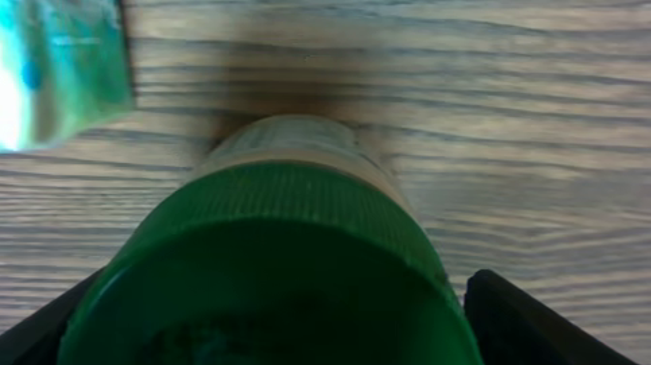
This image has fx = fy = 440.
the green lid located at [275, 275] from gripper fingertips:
3.6 centimeters
